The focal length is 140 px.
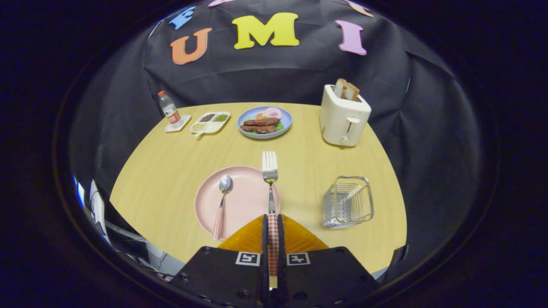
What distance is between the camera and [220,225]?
238 mm

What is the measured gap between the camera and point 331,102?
341 mm

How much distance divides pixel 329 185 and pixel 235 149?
30.0 centimetres

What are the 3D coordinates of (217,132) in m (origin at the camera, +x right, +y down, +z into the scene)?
(-0.226, -0.106, 0.477)

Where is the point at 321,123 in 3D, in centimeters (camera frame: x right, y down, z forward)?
(16.0, -14.0, 47.2)

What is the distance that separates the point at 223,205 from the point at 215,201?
0.90 inches

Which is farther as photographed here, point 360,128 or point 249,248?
point 360,128

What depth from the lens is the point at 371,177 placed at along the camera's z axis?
337mm

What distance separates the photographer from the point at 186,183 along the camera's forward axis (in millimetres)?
323

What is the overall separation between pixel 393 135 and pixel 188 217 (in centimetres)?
111.2

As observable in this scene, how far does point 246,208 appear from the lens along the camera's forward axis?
0.282 metres

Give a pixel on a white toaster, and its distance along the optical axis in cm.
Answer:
(343, 119), 33.7 cm

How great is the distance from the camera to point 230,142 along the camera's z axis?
1.440 ft

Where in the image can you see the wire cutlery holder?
[348, 202]

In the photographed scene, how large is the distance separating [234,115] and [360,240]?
67.1cm

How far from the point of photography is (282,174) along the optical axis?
354mm

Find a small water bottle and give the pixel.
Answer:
[169,108]

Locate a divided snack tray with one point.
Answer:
(210, 122)

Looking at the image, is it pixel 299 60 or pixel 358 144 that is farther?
pixel 299 60

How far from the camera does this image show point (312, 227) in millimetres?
254

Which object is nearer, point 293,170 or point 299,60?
point 293,170

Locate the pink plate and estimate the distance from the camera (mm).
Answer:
(246, 201), 295 mm

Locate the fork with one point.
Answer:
(270, 173)
